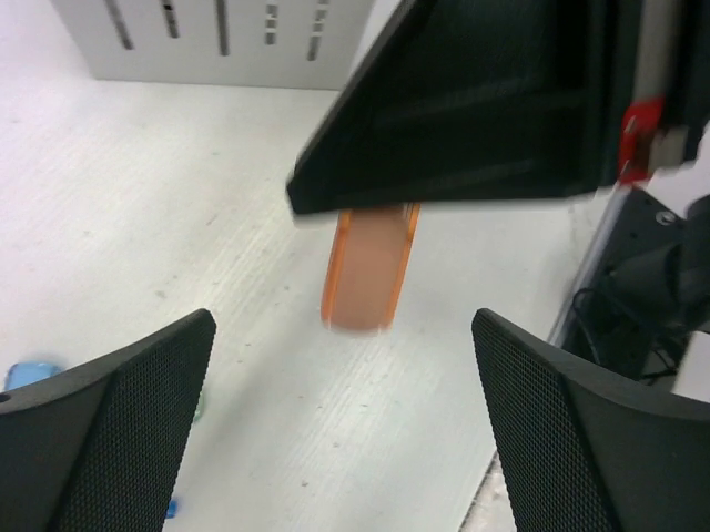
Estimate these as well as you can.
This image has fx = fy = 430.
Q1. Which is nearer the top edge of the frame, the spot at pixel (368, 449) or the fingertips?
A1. The fingertips are nearer the top of the frame than the spot at pixel (368, 449).

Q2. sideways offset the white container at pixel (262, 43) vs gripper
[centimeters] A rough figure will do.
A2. Something like 6 cm to the left.

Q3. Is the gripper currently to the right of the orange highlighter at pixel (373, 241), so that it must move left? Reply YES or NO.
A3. NO

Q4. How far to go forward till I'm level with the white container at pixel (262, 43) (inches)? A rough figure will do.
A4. It's 9 in.

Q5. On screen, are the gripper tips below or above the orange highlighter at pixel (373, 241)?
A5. In the picture, the gripper tips are below the orange highlighter at pixel (373, 241).

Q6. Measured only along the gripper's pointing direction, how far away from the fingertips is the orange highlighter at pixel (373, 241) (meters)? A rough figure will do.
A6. Close to 0.02 m.

